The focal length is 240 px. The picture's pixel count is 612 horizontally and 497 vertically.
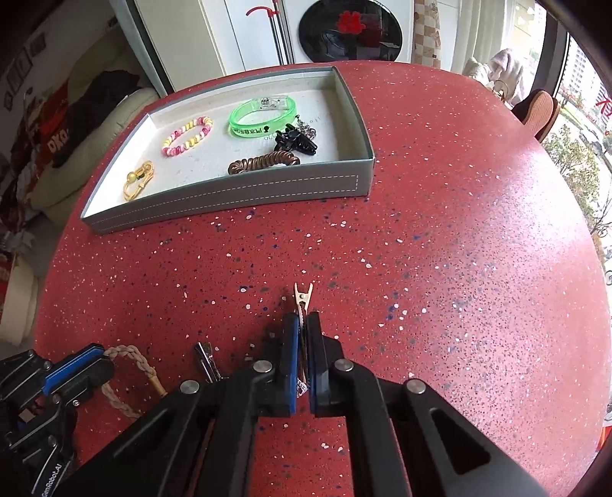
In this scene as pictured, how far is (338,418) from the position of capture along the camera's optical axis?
10.9cm

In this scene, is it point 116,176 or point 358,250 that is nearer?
point 358,250

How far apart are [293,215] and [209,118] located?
0.649 ft

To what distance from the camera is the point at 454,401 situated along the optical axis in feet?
0.33

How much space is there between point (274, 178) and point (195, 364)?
134 mm

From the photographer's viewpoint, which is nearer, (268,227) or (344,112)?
(268,227)

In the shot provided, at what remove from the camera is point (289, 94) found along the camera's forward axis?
256mm

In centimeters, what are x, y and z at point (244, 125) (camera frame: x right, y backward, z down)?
(-5.5, -20.3, -13.5)

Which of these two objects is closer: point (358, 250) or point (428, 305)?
point (428, 305)

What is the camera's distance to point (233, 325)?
0.14 meters

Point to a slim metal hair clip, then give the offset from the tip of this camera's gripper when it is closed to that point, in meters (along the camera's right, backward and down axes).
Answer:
(303, 296), offset (0.001, -0.012, -0.015)

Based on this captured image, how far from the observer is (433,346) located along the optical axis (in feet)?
0.39

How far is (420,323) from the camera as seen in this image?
125mm

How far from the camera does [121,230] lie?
197mm

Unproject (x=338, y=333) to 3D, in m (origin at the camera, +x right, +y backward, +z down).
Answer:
(0.022, -0.130, 0.042)

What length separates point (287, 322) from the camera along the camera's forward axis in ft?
0.36

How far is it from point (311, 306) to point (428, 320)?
0.07 metres

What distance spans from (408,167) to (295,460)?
0.23m
